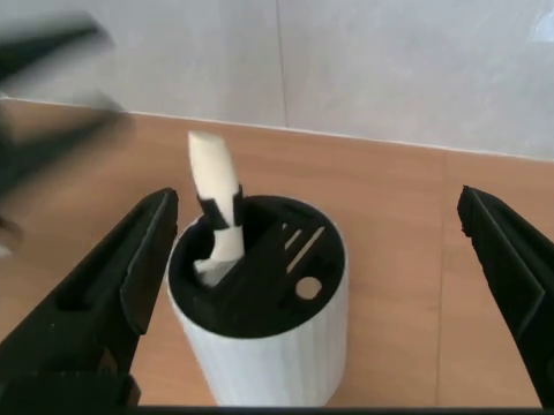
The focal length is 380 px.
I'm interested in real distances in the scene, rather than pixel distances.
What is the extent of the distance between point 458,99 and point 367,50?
181mm

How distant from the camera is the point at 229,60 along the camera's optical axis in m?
0.74

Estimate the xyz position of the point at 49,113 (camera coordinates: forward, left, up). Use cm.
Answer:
(98.7, 58.0, 24.0)

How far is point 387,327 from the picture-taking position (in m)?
0.49

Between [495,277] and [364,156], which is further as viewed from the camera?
[364,156]

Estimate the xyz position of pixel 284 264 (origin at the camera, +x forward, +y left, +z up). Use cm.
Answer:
(31.9, -0.6, -4.8)

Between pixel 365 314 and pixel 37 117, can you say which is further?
pixel 37 117

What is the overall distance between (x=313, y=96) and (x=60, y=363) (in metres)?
0.72

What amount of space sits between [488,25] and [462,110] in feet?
0.47

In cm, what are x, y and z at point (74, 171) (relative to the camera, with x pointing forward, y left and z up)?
(81.5, 42.6, 7.7)

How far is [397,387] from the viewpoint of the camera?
0.43m

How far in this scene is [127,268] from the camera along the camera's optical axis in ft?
0.31

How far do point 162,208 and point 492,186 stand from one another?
2.218ft

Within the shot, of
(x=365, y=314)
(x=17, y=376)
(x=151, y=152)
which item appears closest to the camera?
(x=17, y=376)

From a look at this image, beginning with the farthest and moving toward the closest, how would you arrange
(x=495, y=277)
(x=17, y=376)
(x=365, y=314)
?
(x=365, y=314) > (x=495, y=277) > (x=17, y=376)

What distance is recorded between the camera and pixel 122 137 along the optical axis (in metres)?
0.89

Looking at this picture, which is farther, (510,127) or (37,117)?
(37,117)

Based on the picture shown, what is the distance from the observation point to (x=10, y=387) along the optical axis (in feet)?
0.21

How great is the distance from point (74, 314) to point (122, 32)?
837mm

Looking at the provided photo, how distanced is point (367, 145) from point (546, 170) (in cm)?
32.5

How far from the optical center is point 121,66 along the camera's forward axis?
836mm

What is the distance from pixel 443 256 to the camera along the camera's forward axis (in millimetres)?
566

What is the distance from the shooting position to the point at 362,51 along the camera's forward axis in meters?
0.64
